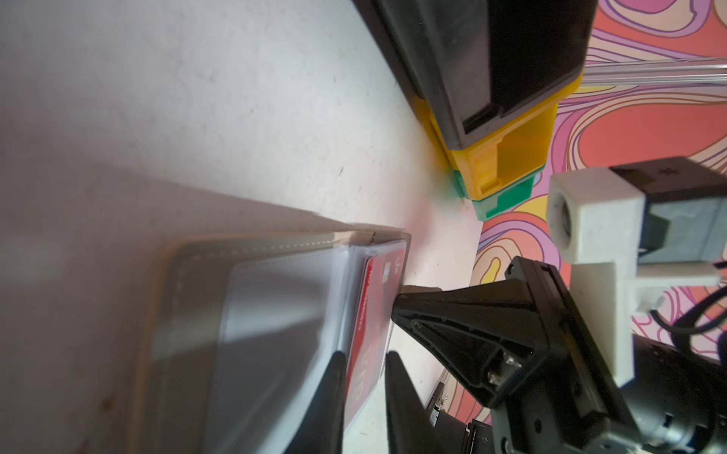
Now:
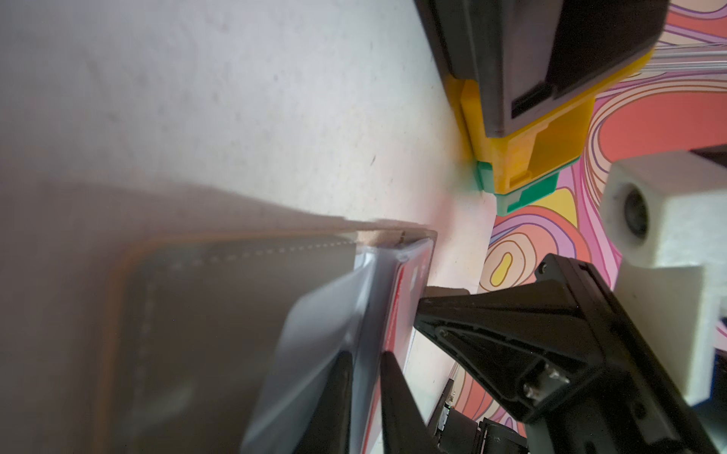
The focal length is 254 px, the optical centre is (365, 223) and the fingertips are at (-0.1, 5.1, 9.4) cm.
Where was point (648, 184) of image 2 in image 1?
[570, 194]
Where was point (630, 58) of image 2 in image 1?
[561, 83]
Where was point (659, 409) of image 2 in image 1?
[592, 388]
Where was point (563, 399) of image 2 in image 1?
[519, 384]
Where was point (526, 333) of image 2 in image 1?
[485, 324]
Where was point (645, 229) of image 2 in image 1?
[570, 232]
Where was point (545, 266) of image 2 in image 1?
[513, 268]
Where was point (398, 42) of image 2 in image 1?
[360, 74]
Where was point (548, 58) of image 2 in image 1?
[488, 84]
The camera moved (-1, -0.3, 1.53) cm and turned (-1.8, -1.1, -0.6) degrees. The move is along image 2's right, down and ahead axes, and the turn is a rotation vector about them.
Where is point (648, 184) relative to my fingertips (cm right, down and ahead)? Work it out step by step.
Match in image 1: (570, 194)
Lens distortion: small
With the camera's turn undone = (570, 194) rotated by (1.8, 1.1, 0.6) degrees = (579, 188)
Parallax in x = 579 - 648 = -69 px
Pixels from centre = 579 - 365 = 214 px
Depth = (focal length * move right - pixels from centre * move ahead) / parallax = (254 * (-1) - 214 * 1.53) / (-69) = (-254 - 327.42) / (-69) = -581.42 / (-69) = 8.4 cm
Right of the camera = (x - centre x) * depth / focal length = (648 - 365) * 8.4 / 254 = 9.4 cm
Down from the camera = (y - centre y) * depth / focal length = (184 - 223) * 8.4 / 254 = -1.3 cm
Offset = (right, down, depth) - fingertips = (9.4, -1.3, 8.4) - (-0.1, 5.1, 9.4) = (9.5, -6.4, -1.0) cm
Would the fingertips close on that exact spot? no
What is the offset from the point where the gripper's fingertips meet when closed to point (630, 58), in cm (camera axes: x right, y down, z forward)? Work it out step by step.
Match in image 1: (561, 83)
Lens distortion: small
With the camera's turn undone = (561, 83) rotated by (1.8, 1.1, 0.6) degrees = (574, 72)
Parallax in x = 574 - 630 = -56 px
Pixels from centre = 574 - 365 = 209 px
Depth = (focal length * move right - pixels from centre * move ahead) / parallax = (254 * (-1) - 209 * 1.53) / (-56) = (-254 - 319.77) / (-56) = -573.77 / (-56) = 10.2 cm
Right of the camera ≈ 10.7 cm
Down from the camera ≈ -6.2 cm
Offset = (right, down, depth) - fingertips = (10.7, -6.2, 10.2) - (-0.1, 5.1, 9.4) = (10.8, -11.3, 0.8) cm
Would the fingertips close on that exact spot? no
